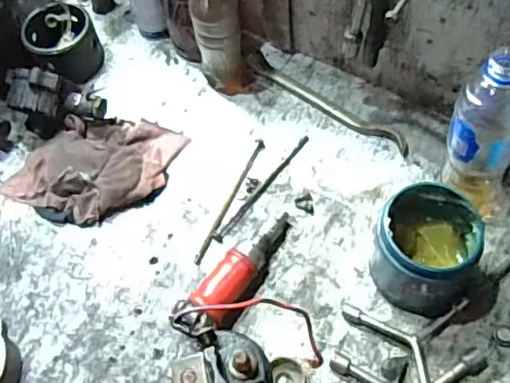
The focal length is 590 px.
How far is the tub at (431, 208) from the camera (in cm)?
54.8
